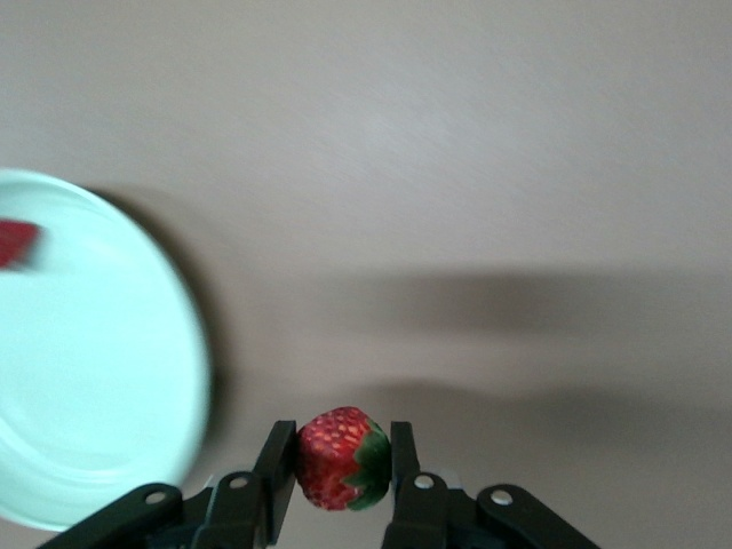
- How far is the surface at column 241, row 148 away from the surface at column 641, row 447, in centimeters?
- 24.1cm
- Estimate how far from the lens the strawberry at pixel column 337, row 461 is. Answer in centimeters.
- 14.6cm
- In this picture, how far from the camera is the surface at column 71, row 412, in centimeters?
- 26.3cm
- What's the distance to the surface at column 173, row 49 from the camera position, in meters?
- 0.222m
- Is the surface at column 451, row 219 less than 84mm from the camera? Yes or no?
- no
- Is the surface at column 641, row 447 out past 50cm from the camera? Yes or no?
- no
